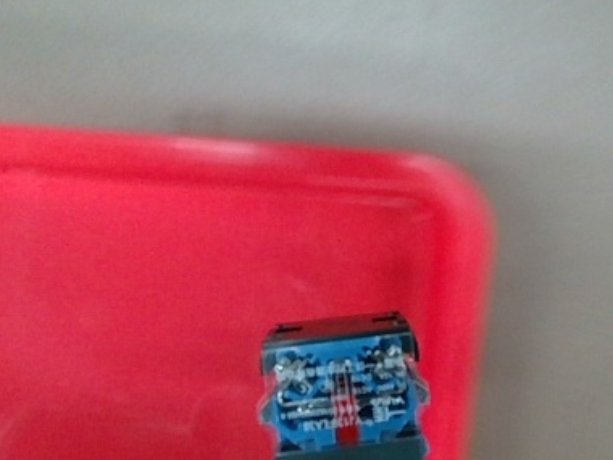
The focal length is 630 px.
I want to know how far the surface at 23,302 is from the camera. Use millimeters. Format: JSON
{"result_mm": 316}
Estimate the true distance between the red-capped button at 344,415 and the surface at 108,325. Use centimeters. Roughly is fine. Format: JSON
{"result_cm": 21}
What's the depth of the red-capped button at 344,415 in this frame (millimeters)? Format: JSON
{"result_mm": 136}
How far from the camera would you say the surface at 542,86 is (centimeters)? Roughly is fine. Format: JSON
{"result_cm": 28}
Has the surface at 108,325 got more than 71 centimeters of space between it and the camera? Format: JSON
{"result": false}
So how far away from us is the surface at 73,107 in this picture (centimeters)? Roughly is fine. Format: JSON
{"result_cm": 30}
